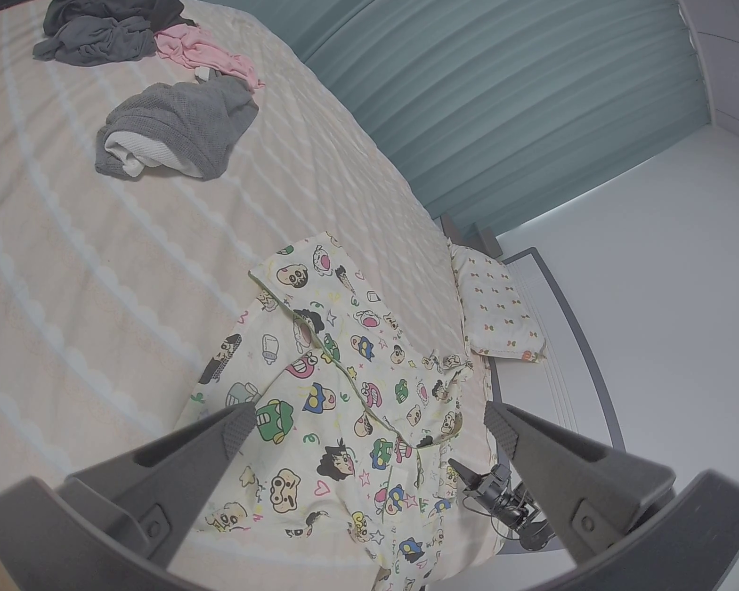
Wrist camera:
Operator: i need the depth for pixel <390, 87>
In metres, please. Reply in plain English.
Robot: From the lens, pixel <390, 87> is about 1.066 m away.
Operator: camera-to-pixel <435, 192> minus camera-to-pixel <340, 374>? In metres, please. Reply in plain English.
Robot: Measured from the camera, pixel <435, 192> sits behind pixel <340, 374> by 1.148 m.
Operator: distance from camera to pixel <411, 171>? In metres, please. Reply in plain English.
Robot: Looking through the camera, pixel <411, 171> is about 1.402 m away.
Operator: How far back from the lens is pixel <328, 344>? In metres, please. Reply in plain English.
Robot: Along the camera's viewing axis, pixel <328, 344> is 0.350 m out.
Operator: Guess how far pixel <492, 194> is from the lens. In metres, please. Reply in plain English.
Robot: Measured from the camera, pixel <492, 194> is 1.436 m away.
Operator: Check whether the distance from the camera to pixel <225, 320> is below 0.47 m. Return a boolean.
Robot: true
